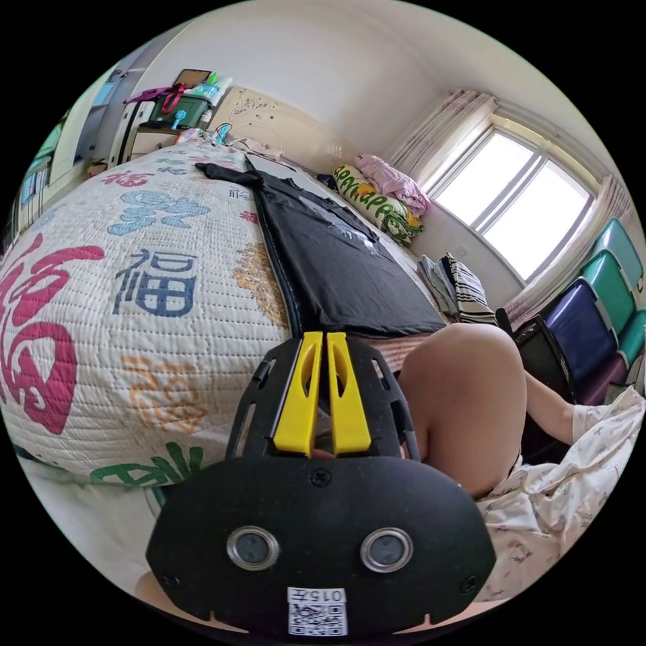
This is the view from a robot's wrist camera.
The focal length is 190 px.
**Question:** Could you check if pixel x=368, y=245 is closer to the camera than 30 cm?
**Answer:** nope

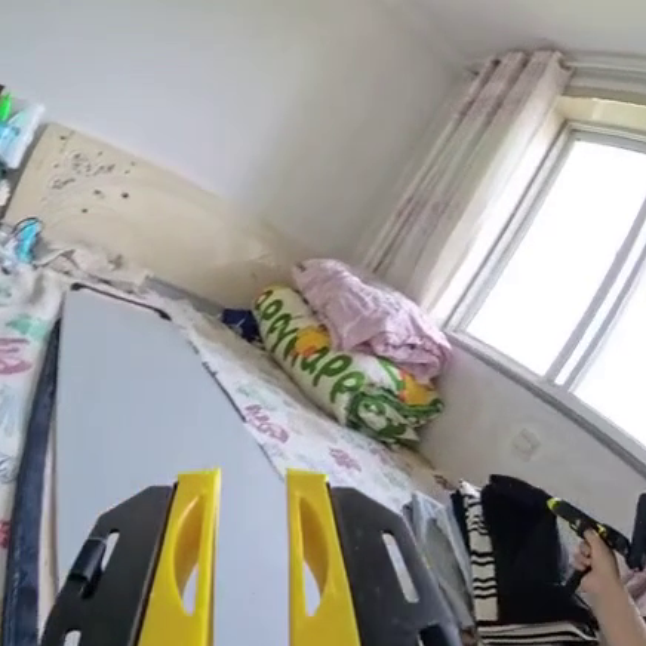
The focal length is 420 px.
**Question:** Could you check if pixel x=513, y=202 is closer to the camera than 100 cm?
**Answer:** nope

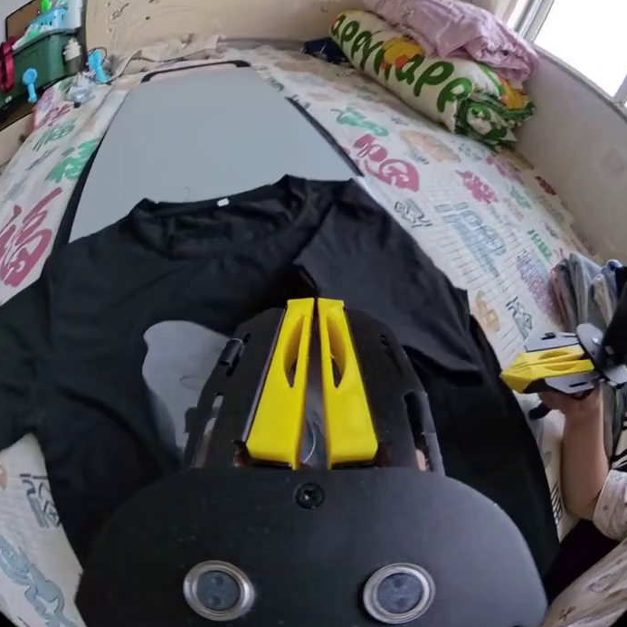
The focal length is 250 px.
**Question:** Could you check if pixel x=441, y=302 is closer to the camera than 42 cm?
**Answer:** yep

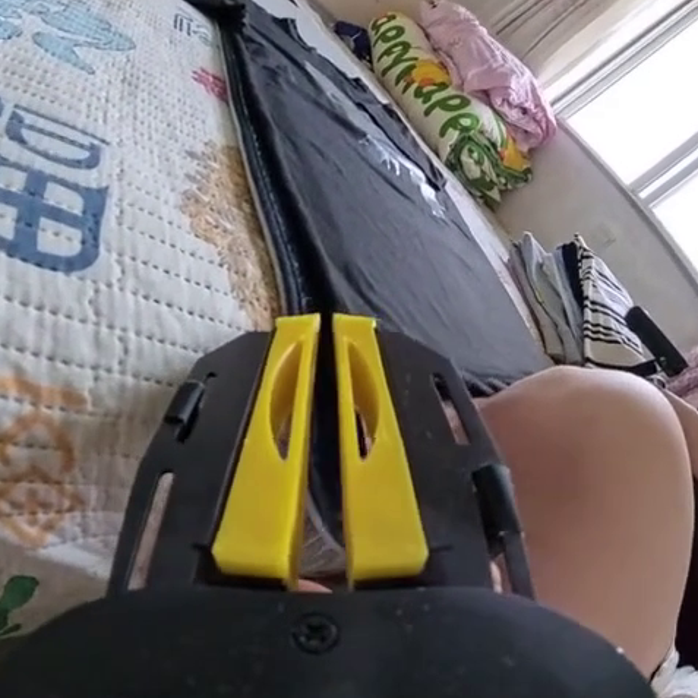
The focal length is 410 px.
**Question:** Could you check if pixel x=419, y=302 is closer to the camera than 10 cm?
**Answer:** nope

